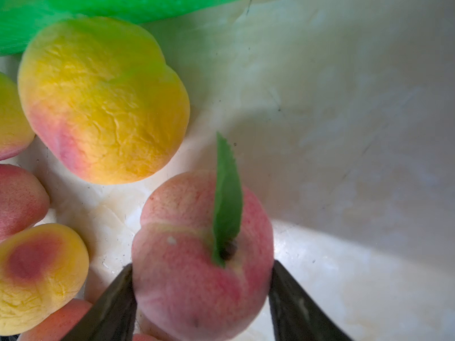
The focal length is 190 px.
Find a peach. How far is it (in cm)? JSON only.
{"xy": [200, 300], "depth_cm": 7.0}
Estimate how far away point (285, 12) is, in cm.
9.7
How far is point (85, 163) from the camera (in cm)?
8.3
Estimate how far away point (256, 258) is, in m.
0.079
